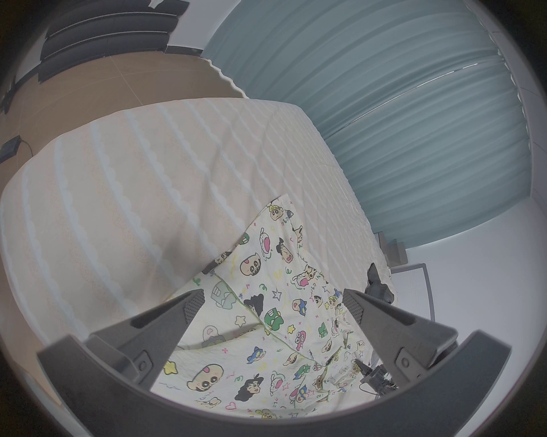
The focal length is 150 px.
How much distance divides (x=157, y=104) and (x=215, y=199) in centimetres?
26.9

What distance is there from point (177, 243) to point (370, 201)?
1.686 m

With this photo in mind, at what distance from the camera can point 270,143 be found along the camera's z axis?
46.5cm

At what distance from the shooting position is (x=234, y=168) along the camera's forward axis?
32.2 cm

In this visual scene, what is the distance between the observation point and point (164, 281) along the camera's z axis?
0.539 ft

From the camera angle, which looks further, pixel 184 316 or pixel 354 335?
pixel 354 335

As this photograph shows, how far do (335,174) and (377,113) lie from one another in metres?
0.718

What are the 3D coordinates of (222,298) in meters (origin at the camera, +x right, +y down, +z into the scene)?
(-0.081, 0.128, 0.212)

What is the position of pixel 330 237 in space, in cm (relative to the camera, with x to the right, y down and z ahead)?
(22.2, 7.3, 54.6)

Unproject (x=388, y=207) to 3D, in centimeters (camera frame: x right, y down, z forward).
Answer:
(122.9, -11.3, 132.5)

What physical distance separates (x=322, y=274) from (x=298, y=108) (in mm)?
1056

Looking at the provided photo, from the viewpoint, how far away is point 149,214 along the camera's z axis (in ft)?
0.584

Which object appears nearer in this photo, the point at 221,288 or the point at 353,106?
the point at 221,288

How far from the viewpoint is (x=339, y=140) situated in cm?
116.1

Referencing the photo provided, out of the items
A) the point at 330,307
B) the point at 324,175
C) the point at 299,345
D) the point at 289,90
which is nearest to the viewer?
the point at 299,345

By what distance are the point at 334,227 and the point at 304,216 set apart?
0.737ft

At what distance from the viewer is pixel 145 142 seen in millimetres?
194

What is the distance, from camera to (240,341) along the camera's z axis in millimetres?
188

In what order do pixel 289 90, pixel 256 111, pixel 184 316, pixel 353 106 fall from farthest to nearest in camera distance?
1. pixel 289 90
2. pixel 353 106
3. pixel 256 111
4. pixel 184 316

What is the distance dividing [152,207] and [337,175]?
38.98 inches

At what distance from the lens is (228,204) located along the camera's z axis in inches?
11.10

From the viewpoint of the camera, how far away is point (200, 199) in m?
0.244

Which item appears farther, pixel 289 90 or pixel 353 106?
pixel 289 90
